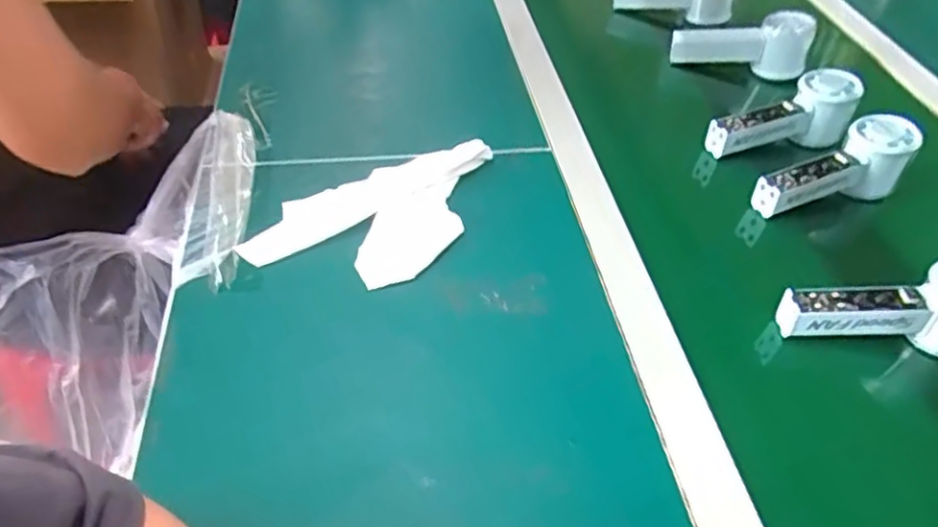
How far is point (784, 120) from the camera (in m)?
0.662
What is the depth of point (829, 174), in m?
0.602
